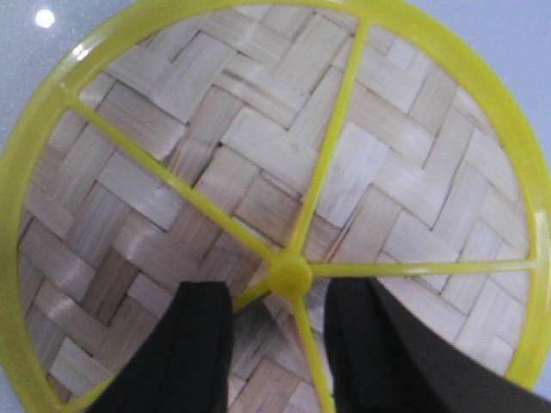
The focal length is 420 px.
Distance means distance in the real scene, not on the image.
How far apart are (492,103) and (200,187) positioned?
0.384ft

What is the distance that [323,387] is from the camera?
0.478 ft

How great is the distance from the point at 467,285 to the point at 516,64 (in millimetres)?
104

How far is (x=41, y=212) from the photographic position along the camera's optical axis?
0.15 meters

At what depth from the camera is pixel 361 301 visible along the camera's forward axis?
0.10 meters

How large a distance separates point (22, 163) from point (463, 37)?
18.6 centimetres

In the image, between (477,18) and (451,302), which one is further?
(477,18)

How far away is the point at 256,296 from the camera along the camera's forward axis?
0.462ft

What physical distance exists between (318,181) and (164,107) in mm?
60

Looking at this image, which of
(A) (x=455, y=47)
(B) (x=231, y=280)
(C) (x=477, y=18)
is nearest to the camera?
(B) (x=231, y=280)

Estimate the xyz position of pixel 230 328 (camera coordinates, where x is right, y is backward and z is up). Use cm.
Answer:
(-1.0, -10.0, -3.1)

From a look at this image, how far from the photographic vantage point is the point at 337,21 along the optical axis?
0.522 feet

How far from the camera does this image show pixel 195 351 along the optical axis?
0.273 feet

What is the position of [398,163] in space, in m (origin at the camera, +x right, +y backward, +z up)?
(0.045, -0.151, 0.012)

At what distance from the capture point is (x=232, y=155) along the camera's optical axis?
0.14m

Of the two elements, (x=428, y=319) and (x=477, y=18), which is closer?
(x=428, y=319)

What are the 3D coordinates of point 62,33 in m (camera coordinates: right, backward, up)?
(-0.087, -0.176, 0.067)

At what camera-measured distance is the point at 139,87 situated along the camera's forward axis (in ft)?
0.50

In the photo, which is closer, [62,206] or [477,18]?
[62,206]

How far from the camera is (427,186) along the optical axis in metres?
0.15

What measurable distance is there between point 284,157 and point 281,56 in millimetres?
39

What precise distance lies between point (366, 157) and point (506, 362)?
0.319 ft

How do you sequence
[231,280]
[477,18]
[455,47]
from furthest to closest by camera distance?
1. [477,18]
2. [455,47]
3. [231,280]
